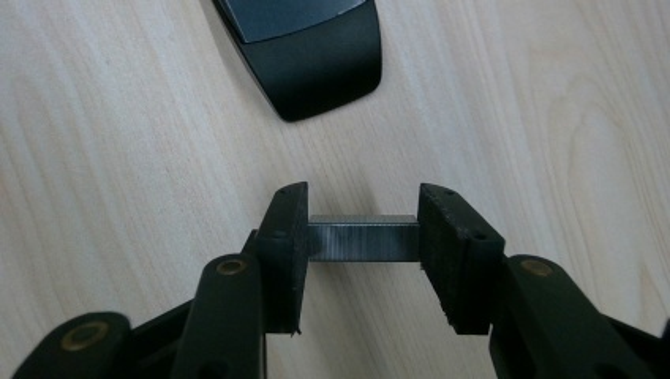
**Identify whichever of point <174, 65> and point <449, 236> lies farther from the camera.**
Point <174, 65>.

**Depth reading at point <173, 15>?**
About 11.7 centimetres.

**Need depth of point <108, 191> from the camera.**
About 11.6 centimetres.

